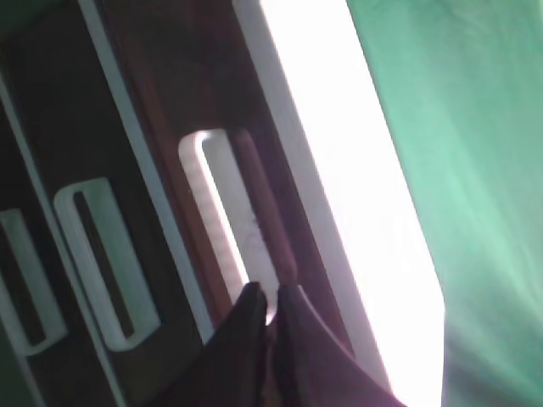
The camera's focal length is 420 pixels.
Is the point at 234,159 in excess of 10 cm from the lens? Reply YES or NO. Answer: YES
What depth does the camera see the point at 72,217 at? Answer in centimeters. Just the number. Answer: 24.7
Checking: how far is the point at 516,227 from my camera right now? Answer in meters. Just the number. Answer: 0.381
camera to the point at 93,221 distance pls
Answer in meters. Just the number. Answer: 0.255
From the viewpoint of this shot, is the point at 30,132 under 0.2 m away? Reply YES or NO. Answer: NO
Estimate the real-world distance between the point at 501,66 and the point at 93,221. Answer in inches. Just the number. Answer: 13.6
